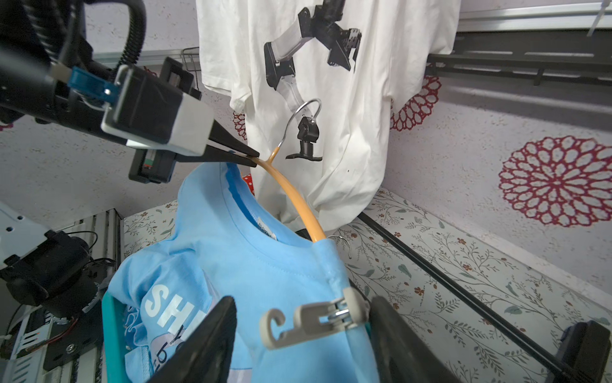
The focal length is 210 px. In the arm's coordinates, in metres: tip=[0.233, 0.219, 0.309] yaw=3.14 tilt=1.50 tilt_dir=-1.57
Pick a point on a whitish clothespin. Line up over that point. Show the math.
Whitish clothespin: pixel (351, 314)
Where the gripper would land: (305, 312)
Offset right in the picture ≈ 0.021 m
Offset up in the picture ≈ 0.001 m
Picture right, in the arm's axes = (cos(yaw), sin(yaw)) = (cos(3.14), sin(3.14)) = (-1.000, 0.002)
Picture up, in the arm's axes = (-sin(yaw), cos(yaw)) = (-0.002, -1.000)
Move = offset right * picture right + offset up * picture up = 0.021 * (-1.000, 0.002) + 0.001 * (-0.002, -1.000) = (-0.021, -0.001) m
Target = tip + move = (0.233, 0.219) + (-0.021, -0.001) = (0.212, 0.218) m
Distance to move = sqrt((-0.021)^2 + (-0.001)^2) = 0.021 m
Lined up to begin with (within 0.02 m)? 0.021 >= 0.02, so no
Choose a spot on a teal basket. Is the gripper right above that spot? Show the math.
Teal basket: pixel (113, 309)
Where the gripper would land: (305, 312)
Offset right in the picture ≈ -0.269 m
Offset up in the picture ≈ 0.117 m
Picture right, in the arm's axes = (cos(yaw), sin(yaw)) = (cos(3.14), sin(3.14)) = (-1.000, 0.002)
Picture up, in the arm's axes = (-sin(yaw), cos(yaw)) = (-0.002, -1.000)
Move = offset right * picture right + offset up * picture up = -0.269 * (-1.000, 0.002) + 0.117 * (-0.002, -1.000) = (0.269, -0.118) m
Target = tip + move = (0.233, 0.219) + (0.269, -0.118) = (0.502, 0.101) m
Distance to move = sqrt(0.269^2 + (-0.118)^2) = 0.294 m
Lined up (within 0.02 m)? 0.294 >= 0.02, so no
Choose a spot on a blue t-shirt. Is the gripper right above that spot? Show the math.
Blue t-shirt: pixel (260, 265)
Where the gripper would land: (305, 312)
Offset right in the picture ≈ -0.041 m
Offset up in the picture ≈ 0.074 m
Picture right, in the arm's axes = (cos(yaw), sin(yaw)) = (cos(3.14), sin(3.14)) = (-1.000, 0.002)
Picture up, in the arm's axes = (-sin(yaw), cos(yaw)) = (-0.002, -1.000)
Move = offset right * picture right + offset up * picture up = -0.041 * (-1.000, 0.002) + 0.074 * (-0.002, -1.000) = (0.041, -0.074) m
Target = tip + move = (0.233, 0.219) + (0.041, -0.074) = (0.274, 0.145) m
Distance to move = sqrt(0.041^2 + (-0.074)^2) = 0.085 m
Lined up (within 0.02 m)? 0.085 >= 0.02, so no
